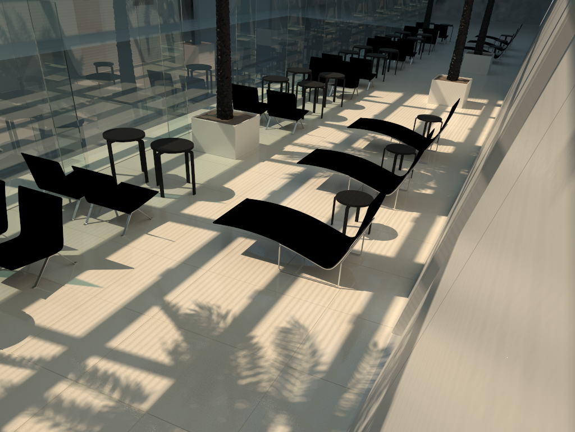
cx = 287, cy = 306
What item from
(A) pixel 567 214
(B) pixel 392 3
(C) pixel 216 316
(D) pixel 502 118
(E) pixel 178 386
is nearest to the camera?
(A) pixel 567 214

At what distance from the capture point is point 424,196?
28.4 ft

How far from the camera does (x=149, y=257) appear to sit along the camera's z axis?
6441 millimetres

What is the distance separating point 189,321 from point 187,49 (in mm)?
7182

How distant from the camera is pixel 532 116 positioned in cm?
187

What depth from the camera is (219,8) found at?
28.4ft

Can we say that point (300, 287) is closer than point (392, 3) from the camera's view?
Yes

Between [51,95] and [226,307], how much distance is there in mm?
4594

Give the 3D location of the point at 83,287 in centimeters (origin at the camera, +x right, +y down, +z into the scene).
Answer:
(-242, -24, 581)

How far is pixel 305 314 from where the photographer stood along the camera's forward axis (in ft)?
18.4

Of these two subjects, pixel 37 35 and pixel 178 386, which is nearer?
pixel 178 386

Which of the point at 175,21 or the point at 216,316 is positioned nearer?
the point at 216,316

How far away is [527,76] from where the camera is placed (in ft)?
15.4

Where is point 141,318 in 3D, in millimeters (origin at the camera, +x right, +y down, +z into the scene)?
(-1609, 125, 5384)

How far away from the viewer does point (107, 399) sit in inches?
174

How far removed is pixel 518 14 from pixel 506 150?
1664 inches

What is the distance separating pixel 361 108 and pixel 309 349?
10.4m

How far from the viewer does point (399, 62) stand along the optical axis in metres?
20.0

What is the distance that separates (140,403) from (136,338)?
92 centimetres

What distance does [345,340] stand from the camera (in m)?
5.27

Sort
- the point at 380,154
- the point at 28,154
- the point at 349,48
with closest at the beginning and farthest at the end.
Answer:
the point at 28,154 < the point at 380,154 < the point at 349,48

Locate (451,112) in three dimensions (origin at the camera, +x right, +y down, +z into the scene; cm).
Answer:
(322, -381, 959)

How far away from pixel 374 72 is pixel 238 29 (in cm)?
808
